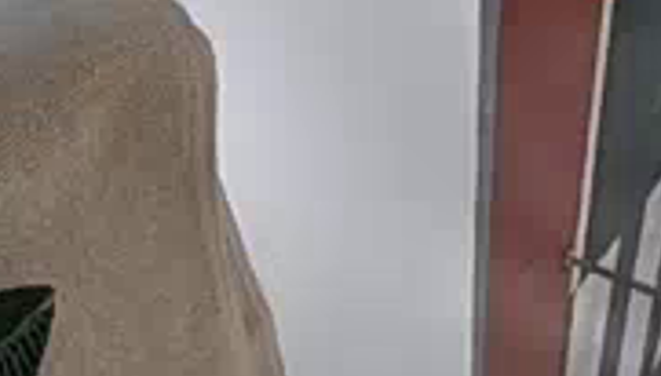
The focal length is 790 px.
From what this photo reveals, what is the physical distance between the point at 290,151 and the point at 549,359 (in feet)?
12.189

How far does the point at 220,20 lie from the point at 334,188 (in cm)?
14.1

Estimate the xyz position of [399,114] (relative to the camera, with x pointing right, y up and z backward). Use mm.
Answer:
(43, 45, -481)

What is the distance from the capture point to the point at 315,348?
0.496m

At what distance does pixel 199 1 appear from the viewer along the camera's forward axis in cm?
33.4

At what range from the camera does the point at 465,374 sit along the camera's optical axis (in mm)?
700

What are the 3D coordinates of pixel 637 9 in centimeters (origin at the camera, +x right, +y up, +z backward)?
(134.0, 78.2, -334.4)

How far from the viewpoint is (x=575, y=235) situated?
11.765 ft

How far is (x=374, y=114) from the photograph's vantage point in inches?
18.15

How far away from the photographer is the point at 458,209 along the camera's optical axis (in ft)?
1.913

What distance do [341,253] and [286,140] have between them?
0.102m

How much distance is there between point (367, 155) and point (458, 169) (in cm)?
11.6

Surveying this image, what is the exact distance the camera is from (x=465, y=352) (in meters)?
0.685

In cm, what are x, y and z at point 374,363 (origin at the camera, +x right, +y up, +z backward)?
(3.1, -12.0, -56.1)

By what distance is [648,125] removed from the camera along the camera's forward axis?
4033 millimetres

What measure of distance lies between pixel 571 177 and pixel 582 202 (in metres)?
0.275

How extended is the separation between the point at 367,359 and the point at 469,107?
18.7cm

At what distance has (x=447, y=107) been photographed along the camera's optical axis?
1.714 ft
